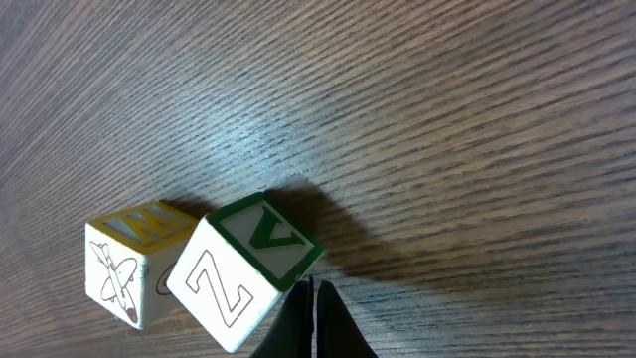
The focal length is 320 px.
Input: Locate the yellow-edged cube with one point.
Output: [124, 264]
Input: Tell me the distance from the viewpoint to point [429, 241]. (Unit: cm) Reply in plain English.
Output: Point [429, 241] has a depth from the camera of 9.2 centimetres.
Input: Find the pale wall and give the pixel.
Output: This image doesn't seem to have a pale wall in it.
